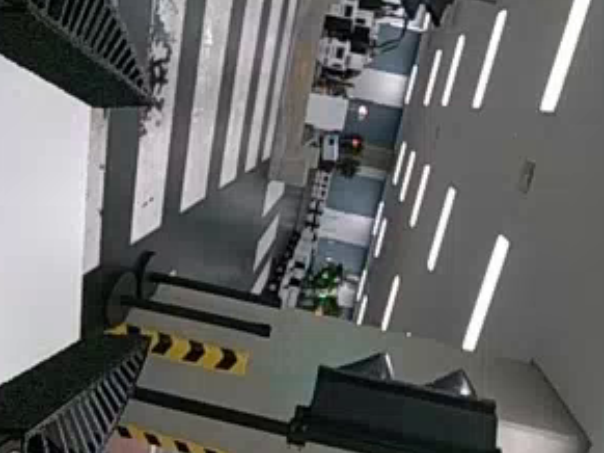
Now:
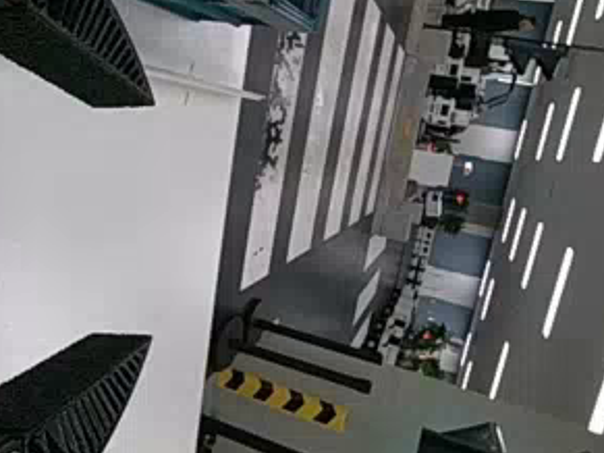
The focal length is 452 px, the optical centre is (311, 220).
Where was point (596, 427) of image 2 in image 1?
[469, 345]
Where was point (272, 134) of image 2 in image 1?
[156, 73]
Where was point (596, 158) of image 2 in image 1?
[476, 104]
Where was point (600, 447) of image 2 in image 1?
[471, 363]
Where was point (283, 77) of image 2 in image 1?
[165, 10]
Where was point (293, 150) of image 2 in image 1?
[181, 92]
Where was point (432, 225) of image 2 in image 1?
[329, 169]
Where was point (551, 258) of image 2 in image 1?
[435, 198]
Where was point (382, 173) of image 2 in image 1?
[279, 117]
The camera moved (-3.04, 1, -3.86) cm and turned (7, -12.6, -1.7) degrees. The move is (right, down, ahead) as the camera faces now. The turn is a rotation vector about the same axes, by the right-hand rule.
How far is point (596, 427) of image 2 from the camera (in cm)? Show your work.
Same point in image 1: (469, 345)
Lens distortion: small
Corrected for the turn = (469, 345) rotated by (-7, 12.6, 1.7) degrees = (598, 433)
Shift in y = 433 - 427 = 6 px, too small to triangulate
Depth ≈ 380.9 cm
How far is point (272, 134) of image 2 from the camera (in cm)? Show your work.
Same point in image 1: (156, 73)
Lens distortion: small
Corrected for the turn = (156, 73) rotated by (-7, 12.6, 1.7) degrees = (267, 135)
Shift in x = 267 - 272 = -5 px, too small to triangulate
Depth ≈ 265.3 cm
